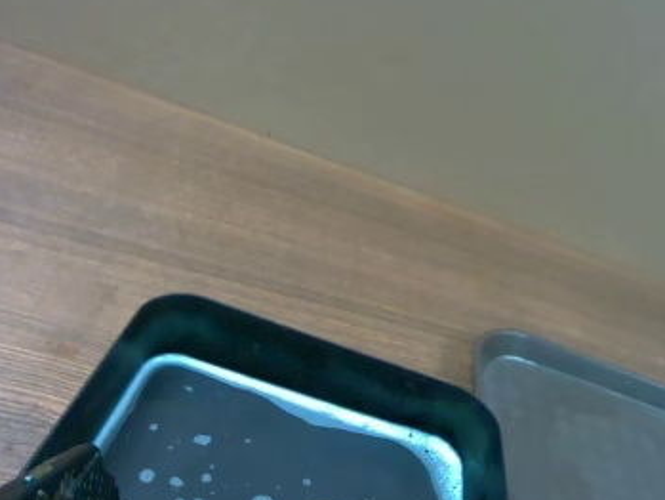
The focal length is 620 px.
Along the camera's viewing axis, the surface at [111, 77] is 59 centimeters out.
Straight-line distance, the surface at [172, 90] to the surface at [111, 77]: 5 centimeters.
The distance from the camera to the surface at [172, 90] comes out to 60 centimeters.
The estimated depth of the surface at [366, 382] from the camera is 33 centimeters.
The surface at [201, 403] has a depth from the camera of 31 centimeters.
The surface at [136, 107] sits 57 centimeters from the camera.
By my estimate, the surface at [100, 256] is 39 centimeters from the camera.
